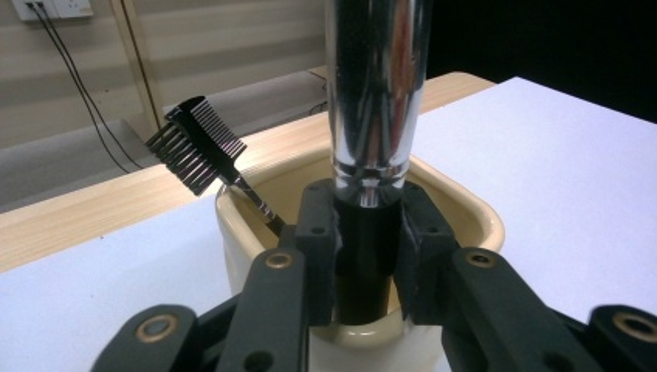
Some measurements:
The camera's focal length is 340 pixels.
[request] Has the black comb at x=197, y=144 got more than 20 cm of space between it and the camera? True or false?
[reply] false
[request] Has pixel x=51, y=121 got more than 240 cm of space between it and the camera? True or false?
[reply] false
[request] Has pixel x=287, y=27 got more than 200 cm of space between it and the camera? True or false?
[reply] false
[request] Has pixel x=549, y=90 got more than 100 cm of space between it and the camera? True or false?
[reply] false
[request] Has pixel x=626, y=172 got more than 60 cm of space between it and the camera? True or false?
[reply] false
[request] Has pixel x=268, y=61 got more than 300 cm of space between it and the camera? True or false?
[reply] false
